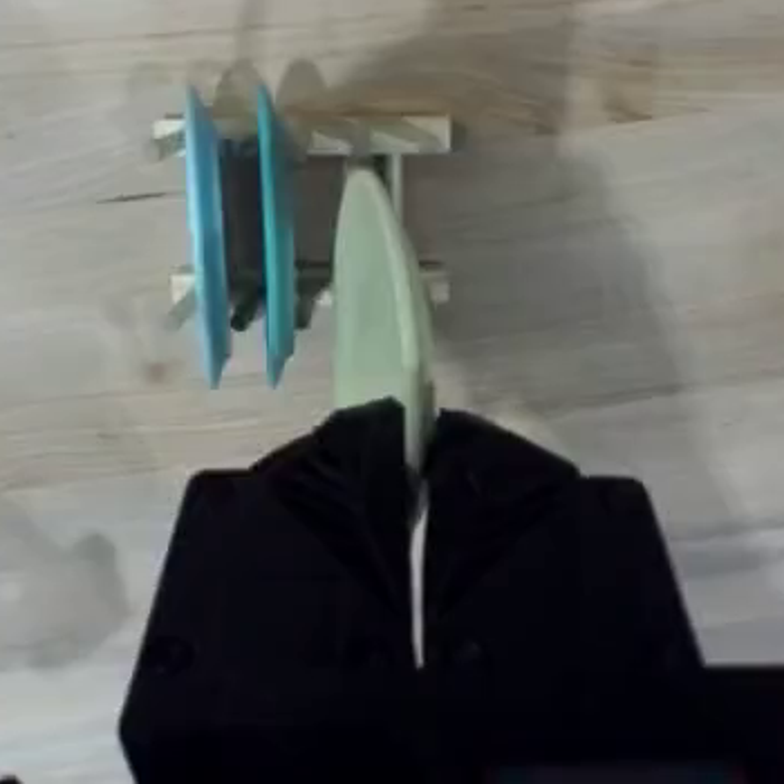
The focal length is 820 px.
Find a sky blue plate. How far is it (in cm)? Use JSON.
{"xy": [204, 148], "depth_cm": 26.4}
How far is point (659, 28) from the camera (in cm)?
35.4
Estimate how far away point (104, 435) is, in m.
0.410
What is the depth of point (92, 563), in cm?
43.4
